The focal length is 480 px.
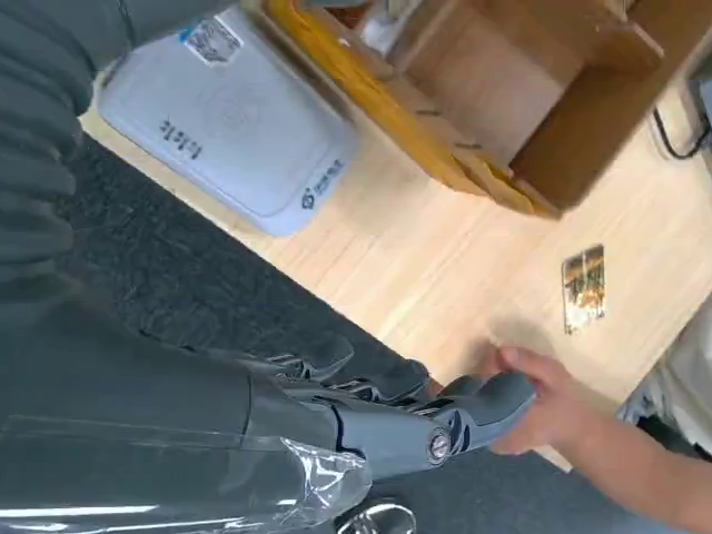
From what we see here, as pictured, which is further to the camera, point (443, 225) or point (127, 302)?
point (127, 302)

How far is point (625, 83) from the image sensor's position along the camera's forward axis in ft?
0.820

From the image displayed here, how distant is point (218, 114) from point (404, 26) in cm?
10.9

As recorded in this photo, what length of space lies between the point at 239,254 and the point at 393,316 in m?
0.759

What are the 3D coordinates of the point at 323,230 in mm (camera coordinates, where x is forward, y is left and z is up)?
(343, 22, 25)

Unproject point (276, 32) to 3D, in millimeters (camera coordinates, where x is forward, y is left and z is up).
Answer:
(283, 46, 136)

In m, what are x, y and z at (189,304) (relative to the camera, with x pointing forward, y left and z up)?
(1.076, 0.359, -0.081)

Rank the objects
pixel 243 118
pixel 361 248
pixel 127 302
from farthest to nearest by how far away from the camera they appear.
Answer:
pixel 127 302
pixel 361 248
pixel 243 118

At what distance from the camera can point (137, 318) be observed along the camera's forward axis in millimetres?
1029

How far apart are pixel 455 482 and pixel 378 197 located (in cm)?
163.4

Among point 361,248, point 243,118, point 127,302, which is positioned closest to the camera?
point 243,118

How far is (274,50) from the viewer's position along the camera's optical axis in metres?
0.269

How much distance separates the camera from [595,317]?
0.493 metres

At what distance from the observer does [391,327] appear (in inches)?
15.60

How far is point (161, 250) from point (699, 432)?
1.047 meters

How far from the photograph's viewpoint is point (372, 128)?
331 millimetres

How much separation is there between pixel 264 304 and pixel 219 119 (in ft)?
3.053

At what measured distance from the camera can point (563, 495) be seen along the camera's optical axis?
2.045 m

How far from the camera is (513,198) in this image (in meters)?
0.253

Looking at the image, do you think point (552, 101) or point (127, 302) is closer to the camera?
point (552, 101)

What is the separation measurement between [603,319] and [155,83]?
471 millimetres

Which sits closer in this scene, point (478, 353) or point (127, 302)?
point (478, 353)

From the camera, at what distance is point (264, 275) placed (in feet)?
3.747
